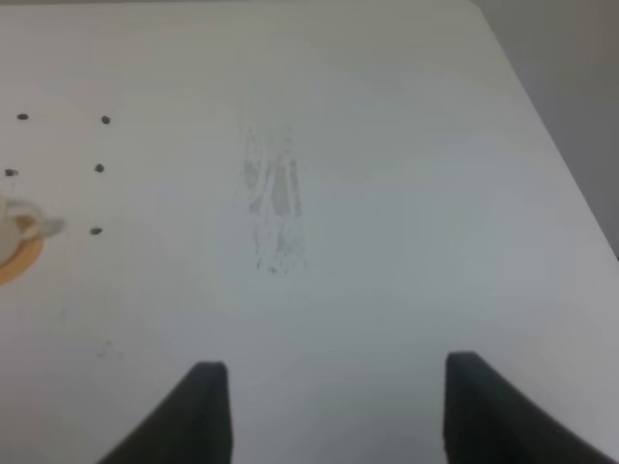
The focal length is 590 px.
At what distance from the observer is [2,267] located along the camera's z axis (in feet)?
1.371

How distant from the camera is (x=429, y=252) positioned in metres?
0.456

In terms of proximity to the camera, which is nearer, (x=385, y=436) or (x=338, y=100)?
(x=385, y=436)

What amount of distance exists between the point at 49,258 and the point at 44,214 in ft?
0.152

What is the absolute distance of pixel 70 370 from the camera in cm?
37.6

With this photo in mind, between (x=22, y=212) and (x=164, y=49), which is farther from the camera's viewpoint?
(x=164, y=49)

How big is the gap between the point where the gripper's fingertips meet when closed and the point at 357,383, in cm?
27.0

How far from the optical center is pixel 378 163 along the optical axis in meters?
0.519

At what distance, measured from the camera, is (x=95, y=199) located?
1.556 ft

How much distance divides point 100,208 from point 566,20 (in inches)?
18.83

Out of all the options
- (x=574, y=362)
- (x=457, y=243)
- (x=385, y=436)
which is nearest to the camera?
(x=385, y=436)

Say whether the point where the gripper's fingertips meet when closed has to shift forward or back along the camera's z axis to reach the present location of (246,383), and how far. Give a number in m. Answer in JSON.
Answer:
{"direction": "forward", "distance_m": 0.256}

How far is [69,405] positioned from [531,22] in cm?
57.6

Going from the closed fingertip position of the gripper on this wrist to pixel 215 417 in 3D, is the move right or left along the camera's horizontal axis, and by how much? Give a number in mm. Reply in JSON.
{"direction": "left", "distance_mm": 19}

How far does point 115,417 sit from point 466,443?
303 millimetres

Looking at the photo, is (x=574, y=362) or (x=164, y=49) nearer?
(x=574, y=362)

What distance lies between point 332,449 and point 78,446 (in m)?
0.148

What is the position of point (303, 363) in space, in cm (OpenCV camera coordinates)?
(-0.6, 8.6, 38.7)

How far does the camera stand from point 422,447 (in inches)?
14.02

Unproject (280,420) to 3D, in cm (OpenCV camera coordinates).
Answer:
(-1.9, 11.5, 36.1)

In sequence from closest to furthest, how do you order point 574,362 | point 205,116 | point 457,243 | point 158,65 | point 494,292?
point 574,362 < point 494,292 < point 457,243 < point 205,116 < point 158,65

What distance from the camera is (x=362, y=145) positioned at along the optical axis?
533mm

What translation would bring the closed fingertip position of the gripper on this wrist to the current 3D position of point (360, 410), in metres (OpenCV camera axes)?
(0.028, 0.081, 0.249)

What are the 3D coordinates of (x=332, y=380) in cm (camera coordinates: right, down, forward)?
(1.3, 9.5, 38.1)

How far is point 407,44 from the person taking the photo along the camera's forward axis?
0.642 meters

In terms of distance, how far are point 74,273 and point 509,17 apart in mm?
534

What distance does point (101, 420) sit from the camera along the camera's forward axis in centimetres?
35.6
